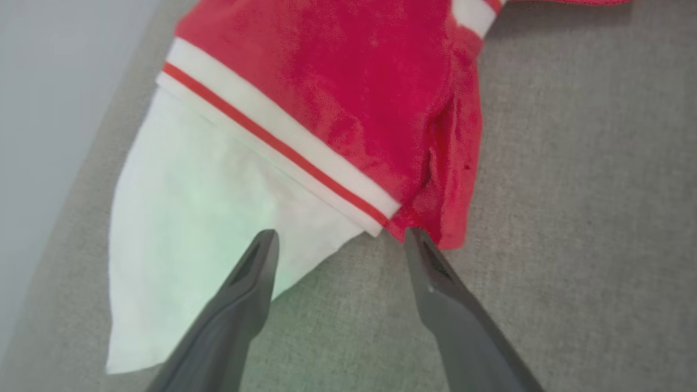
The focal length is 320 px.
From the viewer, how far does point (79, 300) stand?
0.627 ft

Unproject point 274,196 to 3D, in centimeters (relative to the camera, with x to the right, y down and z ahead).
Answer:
(-2.8, 0.0, 12.2)

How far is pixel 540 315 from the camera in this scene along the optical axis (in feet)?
0.361

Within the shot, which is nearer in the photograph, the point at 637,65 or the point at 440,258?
the point at 440,258

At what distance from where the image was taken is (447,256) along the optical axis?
12.3 centimetres

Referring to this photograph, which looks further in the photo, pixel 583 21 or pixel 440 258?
pixel 583 21

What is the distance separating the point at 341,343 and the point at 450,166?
0.080 metres

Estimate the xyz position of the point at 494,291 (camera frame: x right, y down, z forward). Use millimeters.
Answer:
(52, 34, 115)

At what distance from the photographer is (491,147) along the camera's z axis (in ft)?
0.424

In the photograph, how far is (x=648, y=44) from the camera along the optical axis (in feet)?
0.407

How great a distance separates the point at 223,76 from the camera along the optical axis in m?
0.116

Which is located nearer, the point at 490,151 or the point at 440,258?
the point at 440,258

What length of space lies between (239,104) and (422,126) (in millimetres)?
68

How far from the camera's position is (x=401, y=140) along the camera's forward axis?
11.9 cm

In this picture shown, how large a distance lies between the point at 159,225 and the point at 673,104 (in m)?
0.209

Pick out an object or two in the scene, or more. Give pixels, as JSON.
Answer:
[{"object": "pale smooth band", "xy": [11, 122]}, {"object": "white sleeve", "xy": [193, 219]}]

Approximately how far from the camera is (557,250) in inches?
4.48
